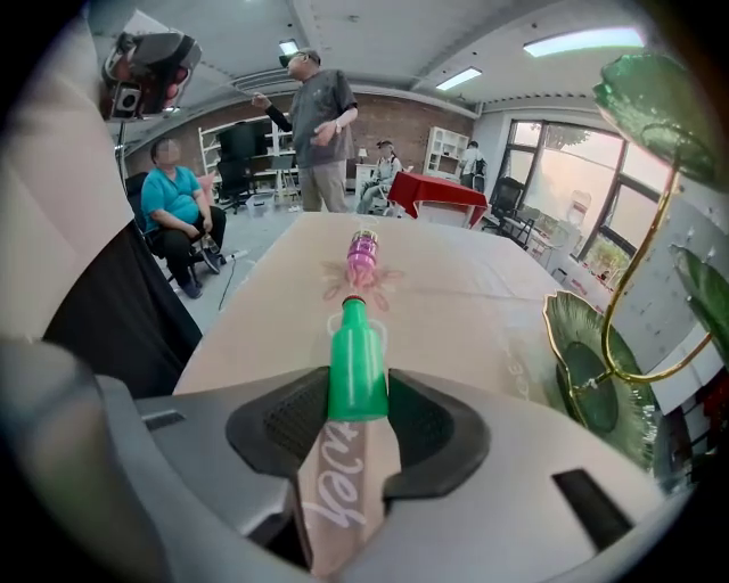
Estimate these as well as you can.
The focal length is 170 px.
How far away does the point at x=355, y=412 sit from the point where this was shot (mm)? About 80 mm.
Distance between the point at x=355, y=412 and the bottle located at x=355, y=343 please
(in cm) Straight line: 3.9 cm.
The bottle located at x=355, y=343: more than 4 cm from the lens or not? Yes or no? yes
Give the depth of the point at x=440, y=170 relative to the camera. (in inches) 150.6 in from the camera.
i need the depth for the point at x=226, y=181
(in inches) About 103.9 in from the camera.
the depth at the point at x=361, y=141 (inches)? Somewhere near 135.4 in.
